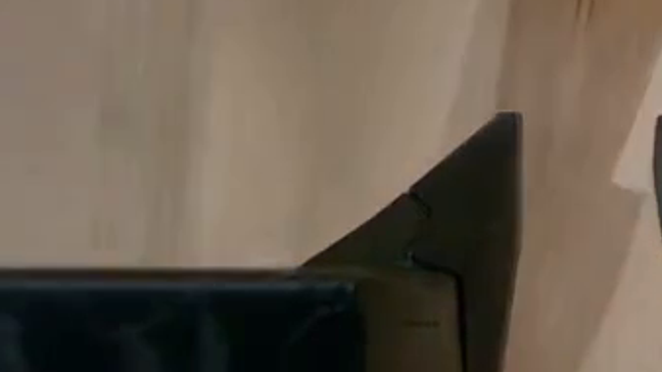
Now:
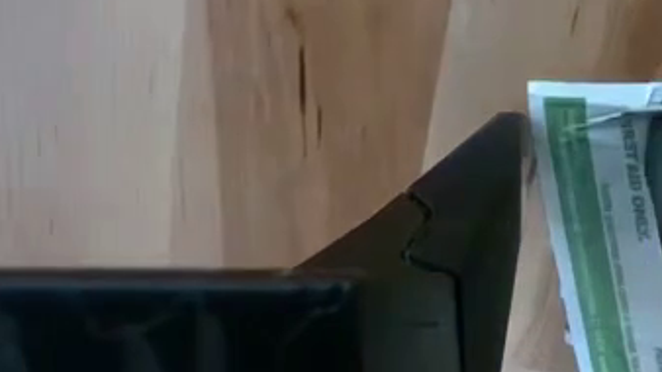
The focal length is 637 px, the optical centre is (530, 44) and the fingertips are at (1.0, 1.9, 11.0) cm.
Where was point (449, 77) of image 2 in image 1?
out of view
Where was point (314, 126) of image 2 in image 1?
[586, 13]
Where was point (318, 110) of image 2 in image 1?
[591, 1]
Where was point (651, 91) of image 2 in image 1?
out of view
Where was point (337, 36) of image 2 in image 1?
out of view
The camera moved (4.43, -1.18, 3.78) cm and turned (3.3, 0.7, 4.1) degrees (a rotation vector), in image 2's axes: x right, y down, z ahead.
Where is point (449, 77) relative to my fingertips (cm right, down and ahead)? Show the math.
In image 1: out of view, so can't triangulate
Depth by eye ≈ 9.7 cm
Right of the camera = (x - centre x) × depth / focal length = (449 - 530) × 9.7 / 637 = -1.2 cm
Down from the camera = (y - centre y) × depth / focal length = (77 - 44) × 9.7 / 637 = 0.5 cm
From the fingertips = (right, down, depth) - fingertips = (-1.2, 0.5, 9.7) - (1.0, 1.9, 11.0) = (-2.2, -1.4, -1.3) cm
If I closed now, would that point be between the fingertips? maybe
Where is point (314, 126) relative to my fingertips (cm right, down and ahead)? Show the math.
In image 1: (586, 13)
Lens distortion: small
Without the rotation = (586, 13) rotated by (-3.3, -0.7, -4.1) degrees = (577, 46)
Shift in x = 577 - 314 = 263 px
Pixels from centre = 577 - 530 = 47 px
Depth = (focal length × move right - pixels from centre × move ahead) / shift = (637 × 4.43 - 47 × 3.78) / 263 = (2821.91 - 177.66) / 263 = 2644.25 / 263 = 10.1 cm
Right of the camera = (x - centre x) × depth / focal length = (314 - 530) × 10.1 / 637 = -3.4 cm
Down from the camera = (y - centre y) × depth / focal length = (126 - 44) × 10.1 / 637 = 1.3 cm
From the fingertips = (right, down, depth) - fingertips = (-3.4, 1.3, 10.1) - (1.0, 1.9, 11.0) = (-4.4, -0.6, -0.9) cm
If I closed now, would that point be between the fingertips? maybe
